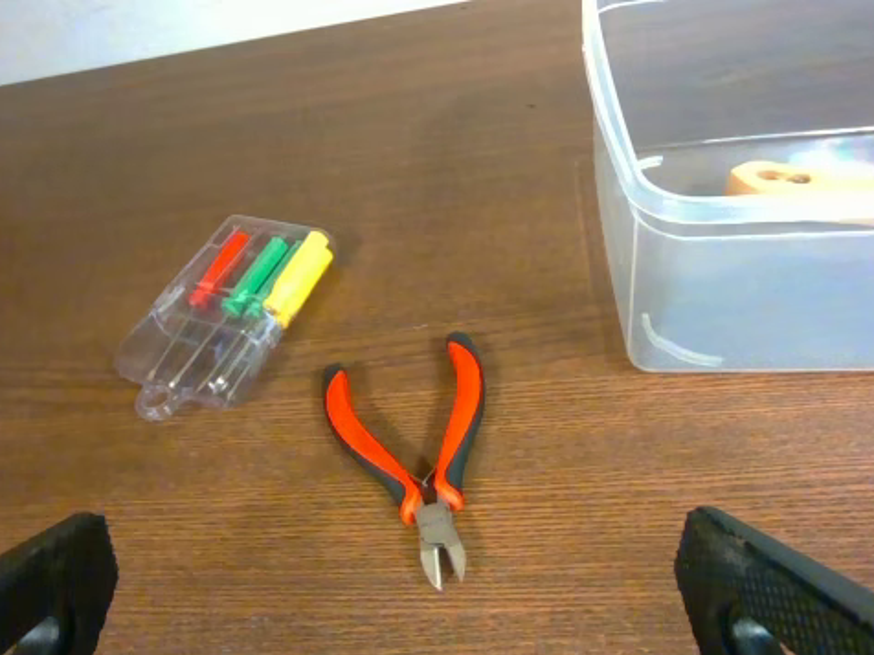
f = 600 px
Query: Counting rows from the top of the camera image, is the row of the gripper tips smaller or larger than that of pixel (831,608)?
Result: Smaller
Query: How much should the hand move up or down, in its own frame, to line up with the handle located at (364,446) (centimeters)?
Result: 7.5 cm down
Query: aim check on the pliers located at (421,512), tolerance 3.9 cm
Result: No
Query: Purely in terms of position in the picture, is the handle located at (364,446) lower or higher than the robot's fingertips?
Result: Higher
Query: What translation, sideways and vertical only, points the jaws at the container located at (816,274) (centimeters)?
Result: 13.0 cm right, 0.8 cm up
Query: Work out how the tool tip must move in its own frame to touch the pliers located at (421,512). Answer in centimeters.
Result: 0.9 cm right, 8.5 cm down, 9.8 cm forward
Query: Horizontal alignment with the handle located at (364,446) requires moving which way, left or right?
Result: Left
